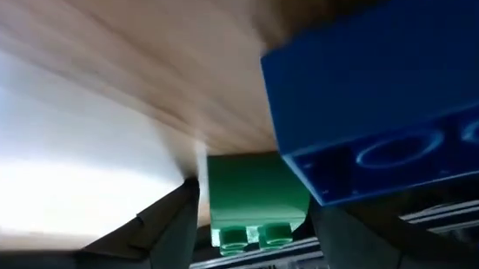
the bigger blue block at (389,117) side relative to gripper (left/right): right
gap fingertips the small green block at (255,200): 0.02 m
